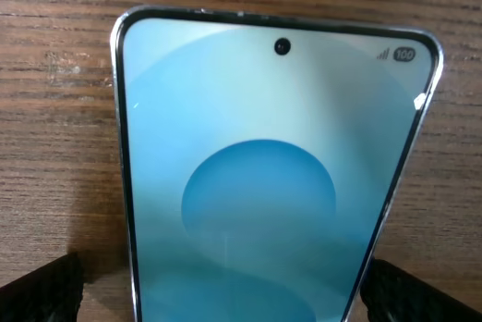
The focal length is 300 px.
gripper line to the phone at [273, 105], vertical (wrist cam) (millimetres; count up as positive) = +55
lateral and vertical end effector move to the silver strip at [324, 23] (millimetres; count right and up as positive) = [+21, +72]
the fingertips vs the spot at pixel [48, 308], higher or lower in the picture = higher
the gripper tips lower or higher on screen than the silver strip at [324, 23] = lower
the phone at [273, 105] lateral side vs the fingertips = right
